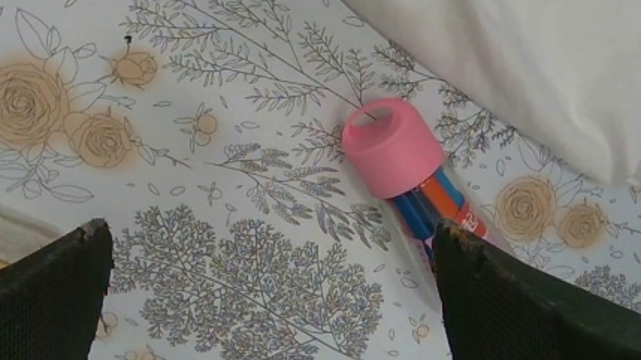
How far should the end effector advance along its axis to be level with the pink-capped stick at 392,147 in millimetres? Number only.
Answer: 99
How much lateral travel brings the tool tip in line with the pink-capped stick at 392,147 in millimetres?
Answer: 56 to the right
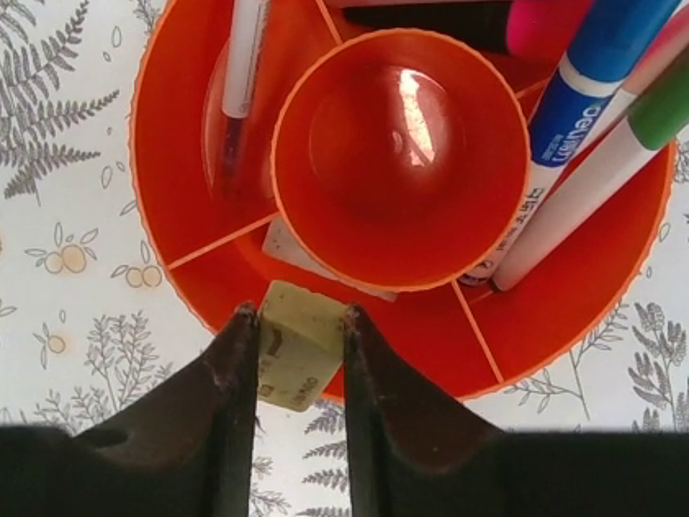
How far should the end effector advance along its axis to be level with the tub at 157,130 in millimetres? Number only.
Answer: 65
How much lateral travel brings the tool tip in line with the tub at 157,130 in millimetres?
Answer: 44 to the left
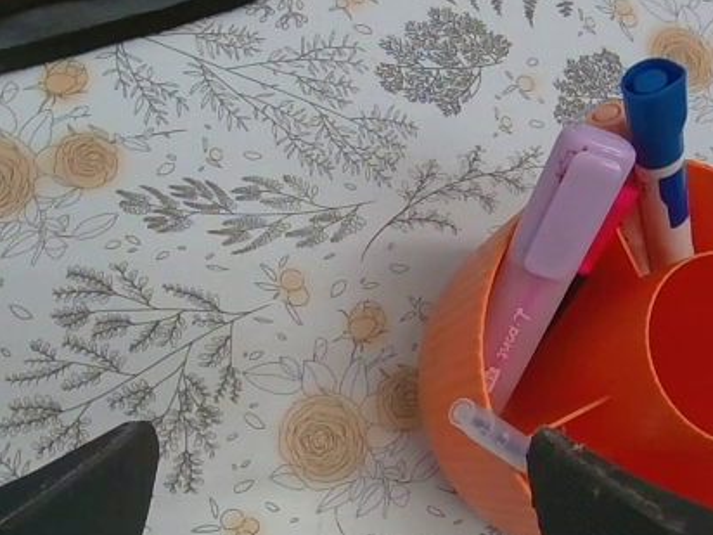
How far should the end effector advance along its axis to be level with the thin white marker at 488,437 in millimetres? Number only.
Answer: 22
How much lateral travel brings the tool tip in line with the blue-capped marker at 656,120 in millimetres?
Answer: 91 to the right
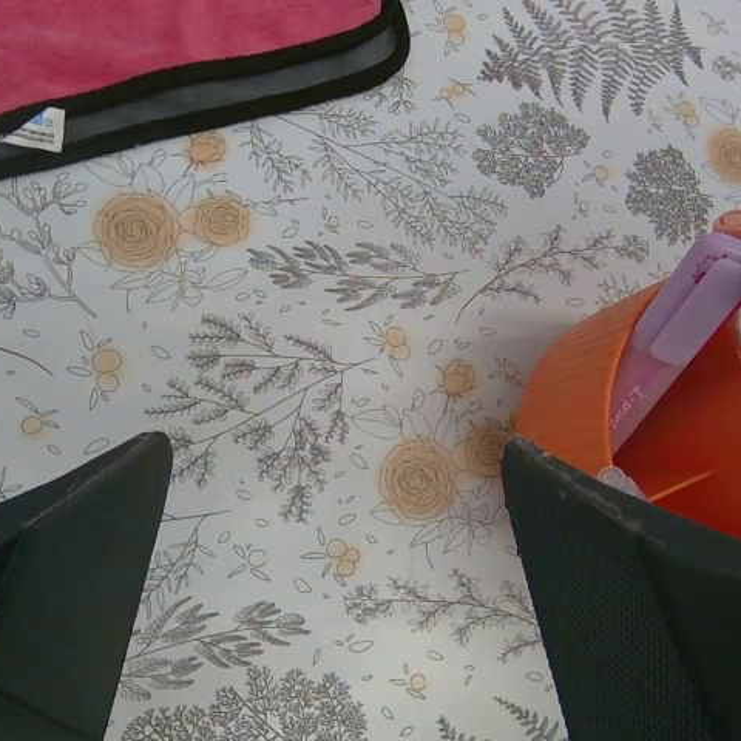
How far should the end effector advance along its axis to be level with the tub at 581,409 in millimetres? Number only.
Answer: 54
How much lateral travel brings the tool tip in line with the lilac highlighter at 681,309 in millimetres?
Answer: 119 to the right
